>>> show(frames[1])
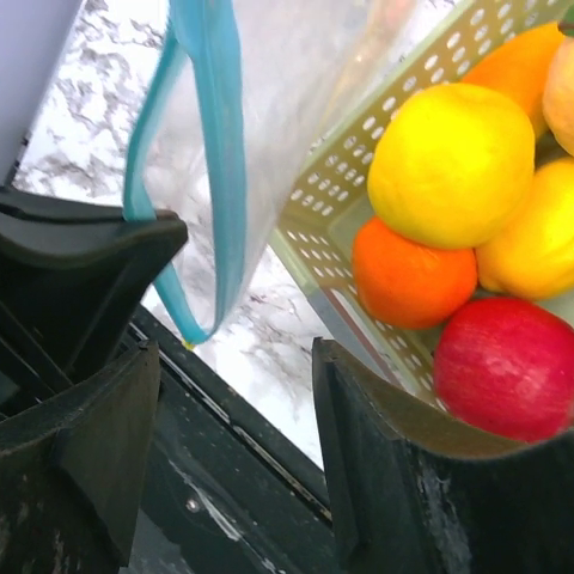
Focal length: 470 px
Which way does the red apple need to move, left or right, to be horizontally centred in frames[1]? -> left
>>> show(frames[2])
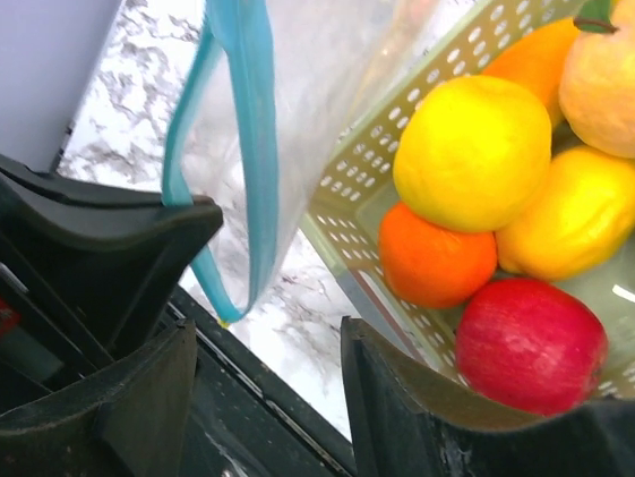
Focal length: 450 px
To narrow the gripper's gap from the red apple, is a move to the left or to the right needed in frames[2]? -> right
